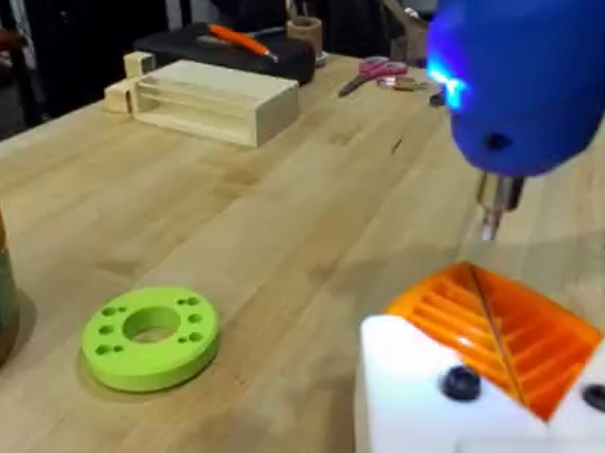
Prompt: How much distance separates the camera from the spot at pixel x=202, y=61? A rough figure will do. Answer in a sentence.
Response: I'd estimate 798 millimetres.

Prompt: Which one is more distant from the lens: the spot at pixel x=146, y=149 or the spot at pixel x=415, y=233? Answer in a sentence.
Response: The spot at pixel x=146, y=149 lies farther out.

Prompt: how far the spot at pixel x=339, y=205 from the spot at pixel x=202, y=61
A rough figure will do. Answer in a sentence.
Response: That's roughly 360 millimetres.

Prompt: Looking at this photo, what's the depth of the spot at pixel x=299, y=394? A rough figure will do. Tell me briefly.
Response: Looks like 357 millimetres.

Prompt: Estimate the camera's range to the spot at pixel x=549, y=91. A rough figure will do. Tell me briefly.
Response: About 118 millimetres.

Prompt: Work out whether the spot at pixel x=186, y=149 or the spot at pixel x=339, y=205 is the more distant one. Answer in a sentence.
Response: The farther one is the spot at pixel x=186, y=149.

